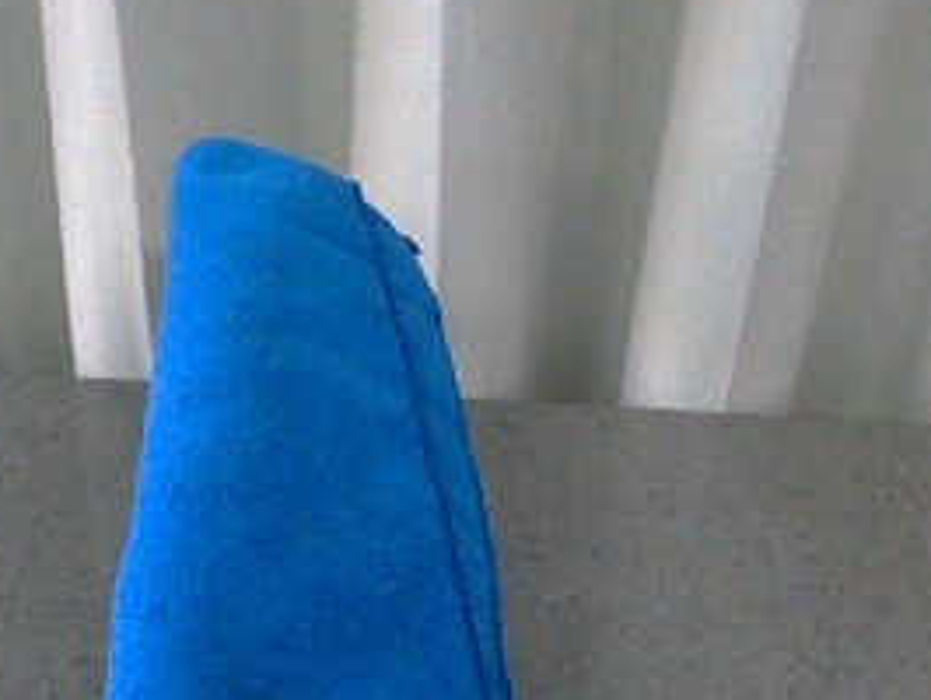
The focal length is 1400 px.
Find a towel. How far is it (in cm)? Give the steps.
Position in the image: (309, 579)
Endpoints: (116, 583), (497, 589)
Apparent span = √((497 - 116)² + (589 - 583)²) = 381 px
True span ≈ 9.7 cm
Depth = focal length · true span / apparent span = 1400 · 9.7 / 381 = 35.6 cm
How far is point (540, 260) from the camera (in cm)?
68.1
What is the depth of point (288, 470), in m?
0.367
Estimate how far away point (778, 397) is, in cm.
72.0
